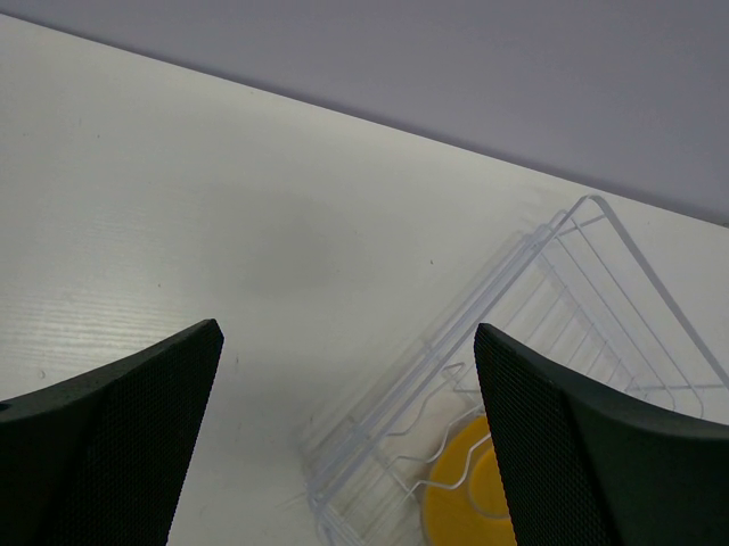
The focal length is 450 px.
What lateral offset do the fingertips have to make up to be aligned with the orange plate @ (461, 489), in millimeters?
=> Estimate: 89 mm right.
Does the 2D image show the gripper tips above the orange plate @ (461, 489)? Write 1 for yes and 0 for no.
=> 1.
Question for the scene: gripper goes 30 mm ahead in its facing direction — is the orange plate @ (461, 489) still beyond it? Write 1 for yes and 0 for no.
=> 0
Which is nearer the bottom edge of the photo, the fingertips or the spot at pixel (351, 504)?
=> The spot at pixel (351, 504) is nearer the bottom of the photo than the fingertips.
